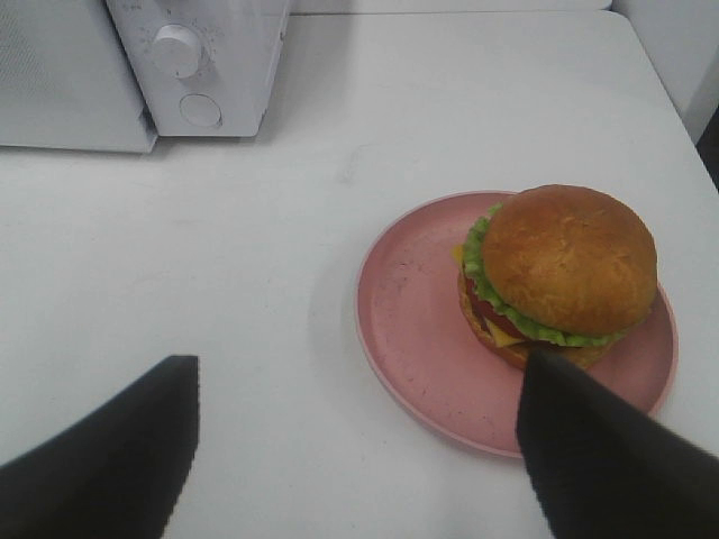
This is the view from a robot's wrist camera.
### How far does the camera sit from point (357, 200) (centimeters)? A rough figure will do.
48

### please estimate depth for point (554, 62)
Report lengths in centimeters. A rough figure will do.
60

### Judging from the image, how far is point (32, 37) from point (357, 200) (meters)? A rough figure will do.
0.29

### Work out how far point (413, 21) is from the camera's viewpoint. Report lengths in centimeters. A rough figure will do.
66

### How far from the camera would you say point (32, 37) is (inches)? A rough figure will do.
18

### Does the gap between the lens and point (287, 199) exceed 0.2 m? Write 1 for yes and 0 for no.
1

